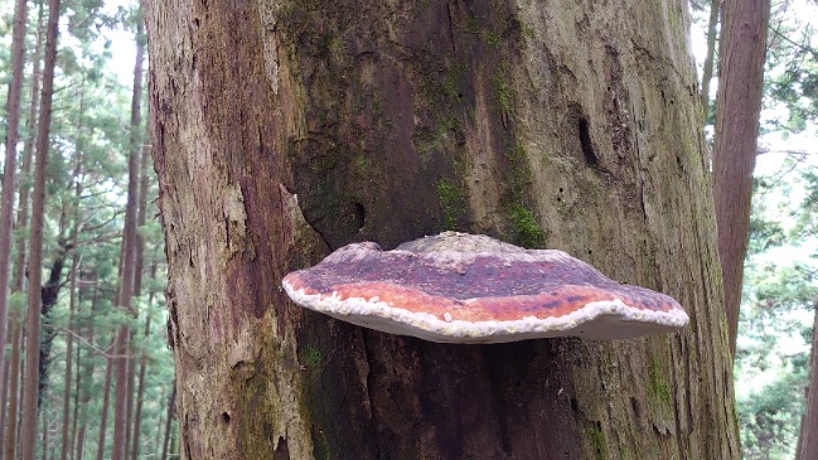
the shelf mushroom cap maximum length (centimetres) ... 25.0
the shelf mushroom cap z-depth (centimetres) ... 56.5
